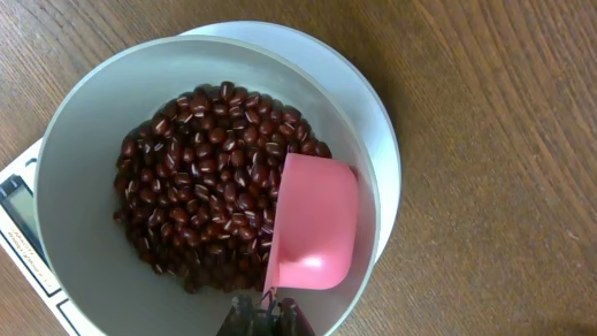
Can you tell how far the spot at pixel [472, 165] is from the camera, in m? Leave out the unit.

0.203

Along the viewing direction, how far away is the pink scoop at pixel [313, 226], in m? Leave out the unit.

0.119

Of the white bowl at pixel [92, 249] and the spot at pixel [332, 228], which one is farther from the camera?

white bowl at pixel [92, 249]

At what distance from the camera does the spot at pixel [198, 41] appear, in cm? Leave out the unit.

11.3

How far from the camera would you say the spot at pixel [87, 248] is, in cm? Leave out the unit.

14.0

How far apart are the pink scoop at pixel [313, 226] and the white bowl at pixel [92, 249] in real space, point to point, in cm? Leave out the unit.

9.1

